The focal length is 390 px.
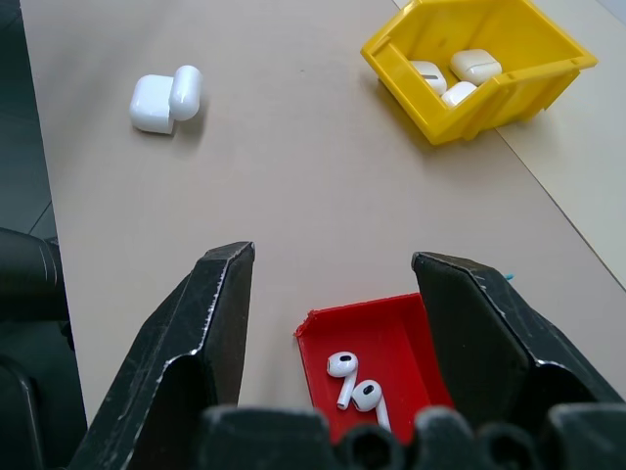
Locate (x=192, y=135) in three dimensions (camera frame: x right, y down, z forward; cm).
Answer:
(-8.9, -7.6, 29.7)

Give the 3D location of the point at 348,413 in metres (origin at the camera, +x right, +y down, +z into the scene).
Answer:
(0.022, 0.098, 0.209)

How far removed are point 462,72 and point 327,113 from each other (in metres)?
0.149

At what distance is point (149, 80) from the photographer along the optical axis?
292 millimetres

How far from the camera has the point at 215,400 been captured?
0.063 metres

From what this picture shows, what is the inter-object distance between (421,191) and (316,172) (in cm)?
8.5

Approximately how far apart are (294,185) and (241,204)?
4.4 cm

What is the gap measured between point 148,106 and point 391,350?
0.239m

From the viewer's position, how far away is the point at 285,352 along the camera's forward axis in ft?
0.716

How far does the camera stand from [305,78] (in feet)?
1.177

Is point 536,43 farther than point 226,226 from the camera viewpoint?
Yes

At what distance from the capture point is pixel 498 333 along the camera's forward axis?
0.065 m

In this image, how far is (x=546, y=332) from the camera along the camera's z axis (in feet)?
0.207

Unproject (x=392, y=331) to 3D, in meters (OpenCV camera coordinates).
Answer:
(0.052, 0.060, 0.238)

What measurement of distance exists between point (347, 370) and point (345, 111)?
0.227 m

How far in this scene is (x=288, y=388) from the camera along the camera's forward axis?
20.8 cm

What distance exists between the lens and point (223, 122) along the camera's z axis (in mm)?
310

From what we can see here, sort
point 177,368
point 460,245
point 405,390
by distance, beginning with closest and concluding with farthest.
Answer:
point 177,368 → point 405,390 → point 460,245

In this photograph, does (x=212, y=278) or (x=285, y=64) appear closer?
(x=212, y=278)

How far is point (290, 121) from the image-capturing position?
324mm

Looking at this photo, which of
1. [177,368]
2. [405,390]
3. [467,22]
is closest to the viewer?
[177,368]

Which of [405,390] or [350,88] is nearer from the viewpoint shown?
[405,390]

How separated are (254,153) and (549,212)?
251 millimetres
